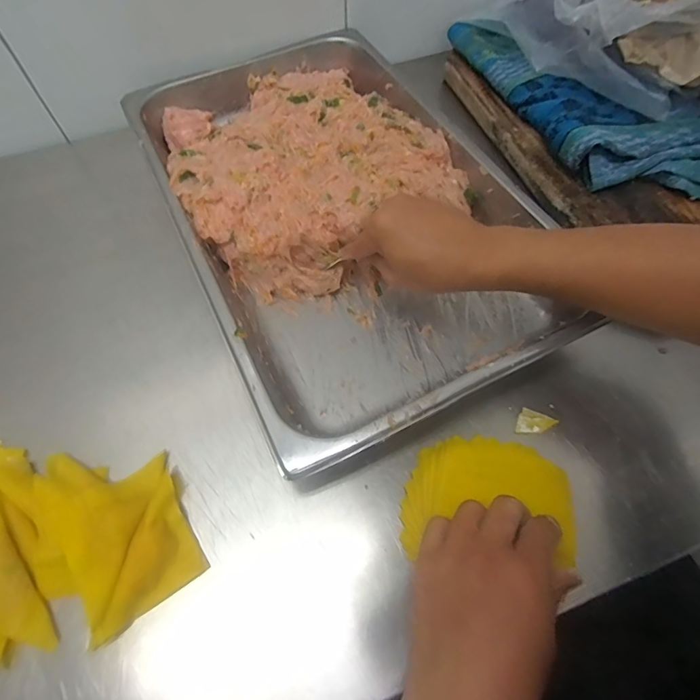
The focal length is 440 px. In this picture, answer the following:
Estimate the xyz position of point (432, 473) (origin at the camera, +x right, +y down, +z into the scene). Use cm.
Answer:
(6.4, 9.6, 34.2)

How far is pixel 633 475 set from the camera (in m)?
0.363

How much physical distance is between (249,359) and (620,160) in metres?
0.437

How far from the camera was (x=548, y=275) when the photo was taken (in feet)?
1.013

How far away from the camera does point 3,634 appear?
305 mm

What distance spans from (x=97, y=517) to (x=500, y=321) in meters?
0.385

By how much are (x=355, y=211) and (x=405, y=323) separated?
0.387 ft

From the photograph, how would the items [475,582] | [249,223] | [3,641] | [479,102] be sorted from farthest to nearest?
[479,102] > [249,223] > [3,641] > [475,582]

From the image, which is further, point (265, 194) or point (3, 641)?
point (265, 194)

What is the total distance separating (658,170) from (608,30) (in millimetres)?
147

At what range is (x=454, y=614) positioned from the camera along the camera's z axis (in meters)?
0.243

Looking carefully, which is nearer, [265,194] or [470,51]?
[265,194]

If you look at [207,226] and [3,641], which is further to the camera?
[207,226]

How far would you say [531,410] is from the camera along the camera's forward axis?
388 millimetres

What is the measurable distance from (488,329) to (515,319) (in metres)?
0.031

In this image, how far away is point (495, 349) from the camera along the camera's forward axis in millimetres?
411

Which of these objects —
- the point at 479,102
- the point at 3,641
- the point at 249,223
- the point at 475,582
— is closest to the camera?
the point at 475,582

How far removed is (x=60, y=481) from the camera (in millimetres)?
352

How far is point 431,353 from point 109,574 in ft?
1.025

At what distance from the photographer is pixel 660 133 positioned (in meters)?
0.468

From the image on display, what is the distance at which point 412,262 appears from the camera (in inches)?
13.66

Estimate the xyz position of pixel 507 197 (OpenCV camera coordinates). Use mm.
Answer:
(157, -152, 437)

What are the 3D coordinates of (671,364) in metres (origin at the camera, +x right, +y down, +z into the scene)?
(0.340, 0.015, 0.464)
